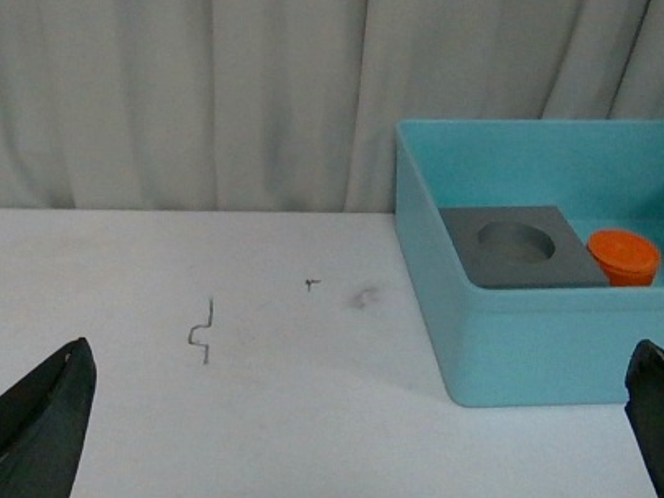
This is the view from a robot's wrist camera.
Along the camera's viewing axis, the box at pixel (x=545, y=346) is 38.3 centimeters out.
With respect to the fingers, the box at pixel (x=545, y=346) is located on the right.
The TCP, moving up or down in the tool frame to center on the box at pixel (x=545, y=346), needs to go 19.2 centimeters down.
